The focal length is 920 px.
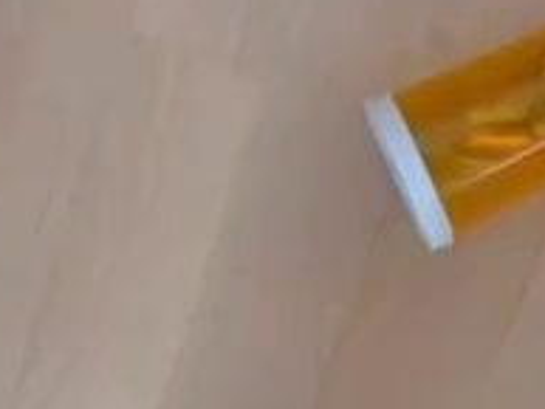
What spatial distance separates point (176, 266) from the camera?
0.290m

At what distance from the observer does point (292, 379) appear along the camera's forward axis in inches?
11.25

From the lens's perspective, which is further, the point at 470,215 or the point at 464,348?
the point at 464,348

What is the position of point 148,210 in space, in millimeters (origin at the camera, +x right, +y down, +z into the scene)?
(-39, 2, 290)

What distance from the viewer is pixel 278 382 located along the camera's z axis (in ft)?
0.940

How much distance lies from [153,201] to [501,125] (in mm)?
110

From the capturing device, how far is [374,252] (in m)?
0.281

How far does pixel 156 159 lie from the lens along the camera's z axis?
0.950 ft

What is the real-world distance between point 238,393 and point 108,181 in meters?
0.079

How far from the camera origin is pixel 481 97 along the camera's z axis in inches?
9.60

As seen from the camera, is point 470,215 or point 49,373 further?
point 49,373

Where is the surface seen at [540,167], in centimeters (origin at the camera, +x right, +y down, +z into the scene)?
(7.0, -0.9, 24.2)

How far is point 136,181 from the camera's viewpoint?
0.953ft

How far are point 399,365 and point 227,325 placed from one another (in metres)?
0.056

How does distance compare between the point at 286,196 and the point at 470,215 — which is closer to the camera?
the point at 470,215

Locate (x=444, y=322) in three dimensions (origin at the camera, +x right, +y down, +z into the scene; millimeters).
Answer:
(53, 37, 279)

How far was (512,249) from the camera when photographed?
27.6 centimetres

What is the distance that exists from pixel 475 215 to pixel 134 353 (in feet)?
0.390

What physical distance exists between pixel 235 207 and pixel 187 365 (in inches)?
2.08

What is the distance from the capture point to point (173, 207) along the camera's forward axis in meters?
0.289

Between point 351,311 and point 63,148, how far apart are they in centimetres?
10.4
